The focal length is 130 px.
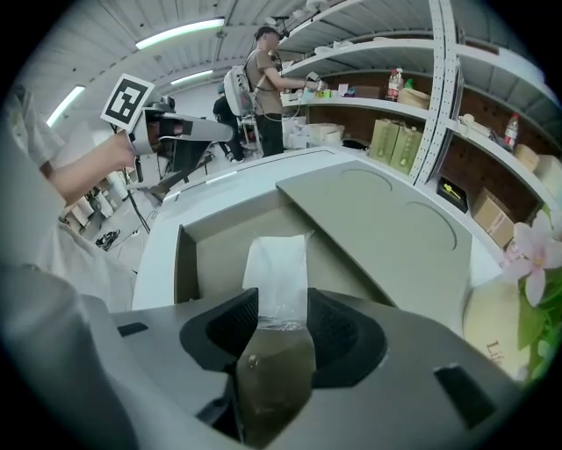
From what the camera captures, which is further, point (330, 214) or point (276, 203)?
point (276, 203)

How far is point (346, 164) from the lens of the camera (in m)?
0.216

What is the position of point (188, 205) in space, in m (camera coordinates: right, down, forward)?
(-0.213, -0.046, 0.264)

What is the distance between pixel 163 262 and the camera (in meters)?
0.114

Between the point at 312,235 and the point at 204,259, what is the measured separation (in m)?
0.143

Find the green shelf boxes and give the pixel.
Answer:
(392, 146)

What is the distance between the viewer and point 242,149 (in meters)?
2.570

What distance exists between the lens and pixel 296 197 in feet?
0.494

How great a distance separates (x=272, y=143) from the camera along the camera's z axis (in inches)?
44.06

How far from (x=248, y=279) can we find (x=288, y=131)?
1.920 meters

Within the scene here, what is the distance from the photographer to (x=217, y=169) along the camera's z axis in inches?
100.48

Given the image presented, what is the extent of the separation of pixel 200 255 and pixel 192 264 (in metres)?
0.021

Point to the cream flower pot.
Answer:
(495, 338)

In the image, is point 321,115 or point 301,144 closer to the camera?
point 321,115

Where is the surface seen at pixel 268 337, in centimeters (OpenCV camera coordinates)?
(-1.2, 9.5, 9.3)

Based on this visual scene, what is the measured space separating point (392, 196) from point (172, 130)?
0.997 feet

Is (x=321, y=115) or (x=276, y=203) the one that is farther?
(x=321, y=115)

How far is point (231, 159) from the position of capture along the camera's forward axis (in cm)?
269.8

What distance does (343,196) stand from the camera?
14.7cm
